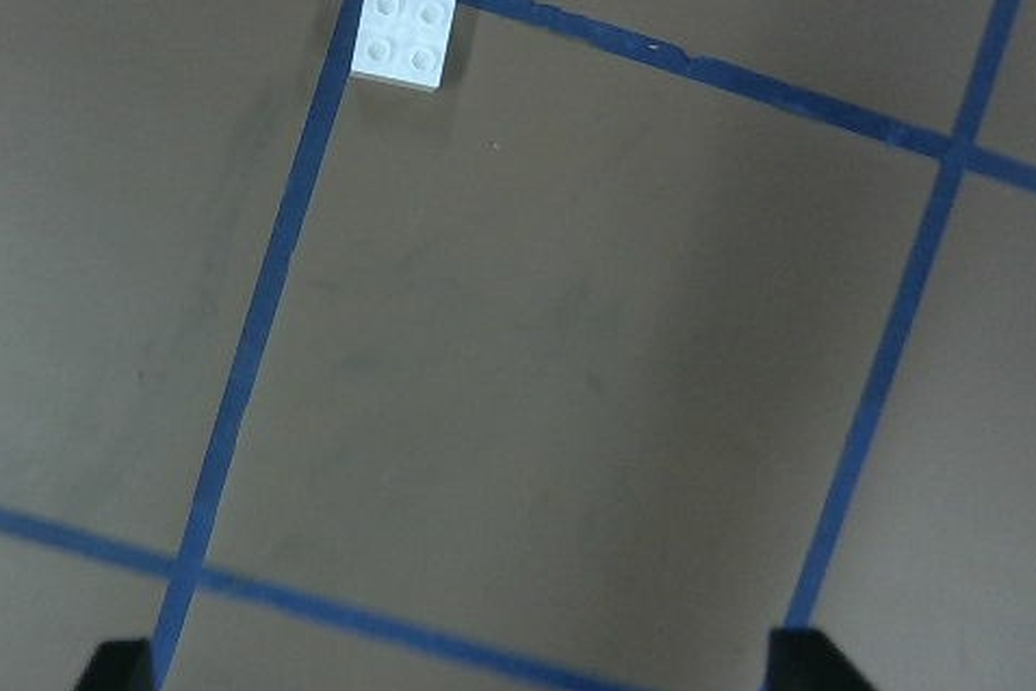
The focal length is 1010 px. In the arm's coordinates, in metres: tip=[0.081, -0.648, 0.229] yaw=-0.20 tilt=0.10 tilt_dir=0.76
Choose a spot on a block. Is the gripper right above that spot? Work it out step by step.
Block: pixel (406, 22)
Where the gripper would land: (380, 427)
Offset right in the image ≈ 0.012 m
Offset up in the image ≈ 0.147 m
Image right, in the arm's axes = (cos(yaw), sin(yaw)) = (cos(-0.20), sin(-0.20)) = (0.980, -0.199)
Image up, in the arm's axes = (-sin(yaw), cos(yaw)) = (0.199, 0.980)
Move = offset right × image right + offset up × image up = 0.012 × (0.980, -0.199) + 0.147 × (0.199, 0.980) = (0.041, 0.142) m
Goal = tip + move = (0.081, -0.648) + (0.041, 0.142) = (0.122, -0.506) m
Distance to move = √(0.041² + 0.142²) = 0.148 m
Lined up (within 0.02 m)? 0.148 ≥ 0.02, so no
